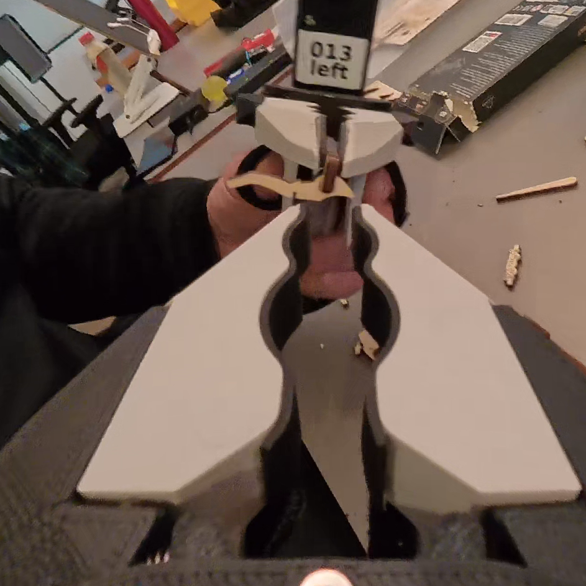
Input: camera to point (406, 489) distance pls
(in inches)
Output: 2.9 in
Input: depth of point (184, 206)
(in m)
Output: 0.341 m
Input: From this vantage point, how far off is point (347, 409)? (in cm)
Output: 30.6 cm
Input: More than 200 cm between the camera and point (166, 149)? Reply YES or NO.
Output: NO
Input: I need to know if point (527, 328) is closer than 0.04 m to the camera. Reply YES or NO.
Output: NO
